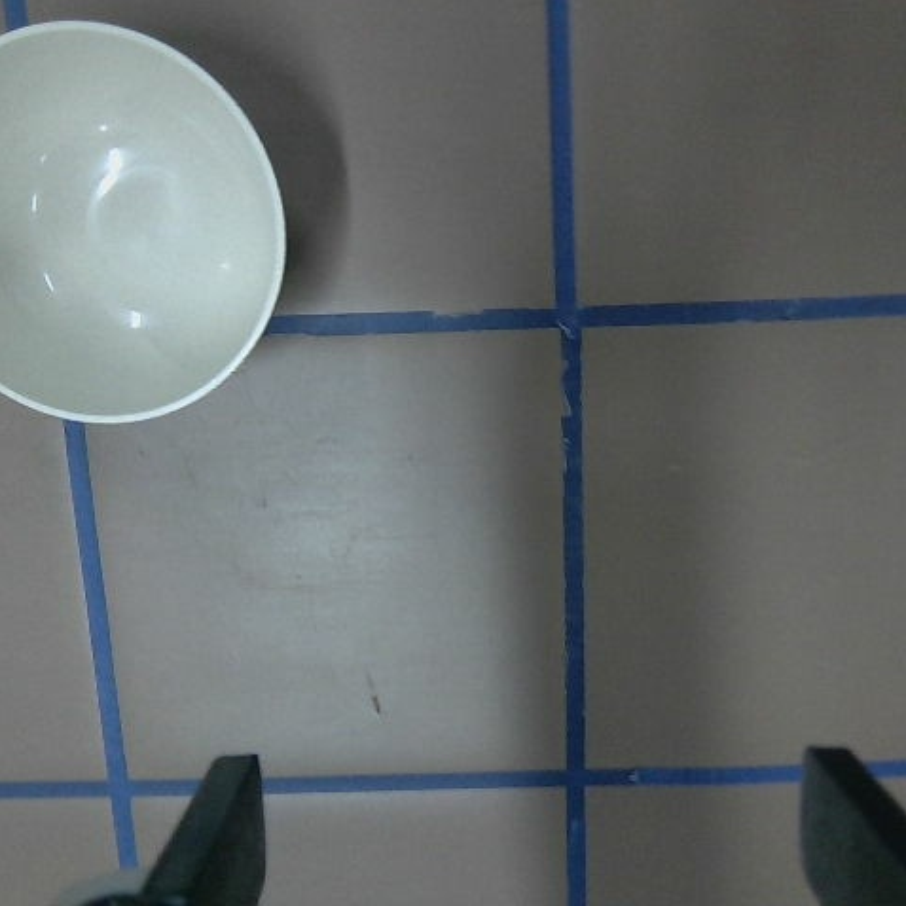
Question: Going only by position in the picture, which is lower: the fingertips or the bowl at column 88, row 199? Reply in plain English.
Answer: In the picture, the fingertips appear lower than the bowl at column 88, row 199.

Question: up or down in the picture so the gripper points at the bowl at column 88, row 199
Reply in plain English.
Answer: To face the bowl at column 88, row 199 head-on, the arm should shift in its camera frame up.

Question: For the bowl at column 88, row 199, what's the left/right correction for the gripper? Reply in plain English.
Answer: Measured sideways from the fingers, the position of the bowl at column 88, row 199 is 0.185 metres left.

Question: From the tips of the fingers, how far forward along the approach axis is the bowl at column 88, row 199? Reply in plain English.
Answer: The fingertips would draw level with the bowl at column 88, row 199 after a forward move of 0.262 metres.

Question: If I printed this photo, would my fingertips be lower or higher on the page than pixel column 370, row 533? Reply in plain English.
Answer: The fingertips are lower in the photo.

